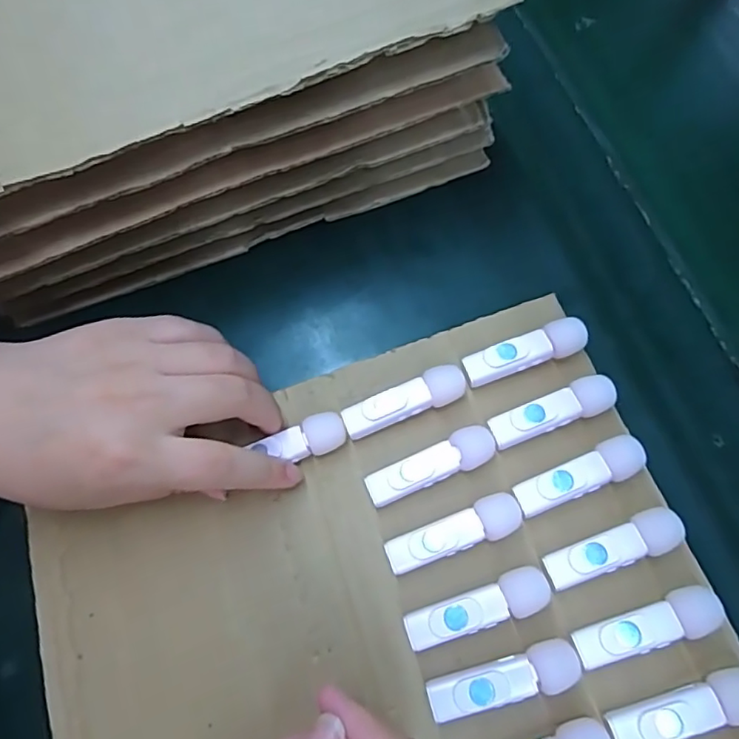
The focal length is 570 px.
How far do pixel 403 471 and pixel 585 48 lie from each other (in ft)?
1.085

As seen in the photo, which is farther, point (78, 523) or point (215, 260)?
point (215, 260)

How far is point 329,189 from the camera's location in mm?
316

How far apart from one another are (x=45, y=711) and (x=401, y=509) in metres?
0.184

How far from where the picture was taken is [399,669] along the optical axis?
25.2 centimetres

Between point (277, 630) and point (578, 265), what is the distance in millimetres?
246

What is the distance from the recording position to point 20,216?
0.860 ft

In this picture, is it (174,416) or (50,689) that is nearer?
(174,416)

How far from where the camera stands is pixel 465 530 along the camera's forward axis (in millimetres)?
261

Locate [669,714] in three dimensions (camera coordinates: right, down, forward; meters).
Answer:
(0.122, 0.140, 0.228)

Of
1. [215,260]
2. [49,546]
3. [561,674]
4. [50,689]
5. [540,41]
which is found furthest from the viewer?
[540,41]

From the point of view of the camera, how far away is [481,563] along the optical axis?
26.8 cm

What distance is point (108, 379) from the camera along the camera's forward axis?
0.786 ft

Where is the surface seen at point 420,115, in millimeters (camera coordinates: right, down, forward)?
(26, -129, 288)

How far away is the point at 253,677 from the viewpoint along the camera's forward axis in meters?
0.259

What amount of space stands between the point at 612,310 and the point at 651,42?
23.2cm

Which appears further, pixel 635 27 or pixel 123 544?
pixel 635 27

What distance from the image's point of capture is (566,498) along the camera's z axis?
265mm

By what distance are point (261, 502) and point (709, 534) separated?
0.213 meters

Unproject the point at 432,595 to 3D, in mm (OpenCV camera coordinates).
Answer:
(29, 104, 262)

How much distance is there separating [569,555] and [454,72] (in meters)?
0.230

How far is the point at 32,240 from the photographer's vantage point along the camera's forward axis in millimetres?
285

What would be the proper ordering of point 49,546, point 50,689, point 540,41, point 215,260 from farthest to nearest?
1. point 540,41
2. point 215,260
3. point 49,546
4. point 50,689
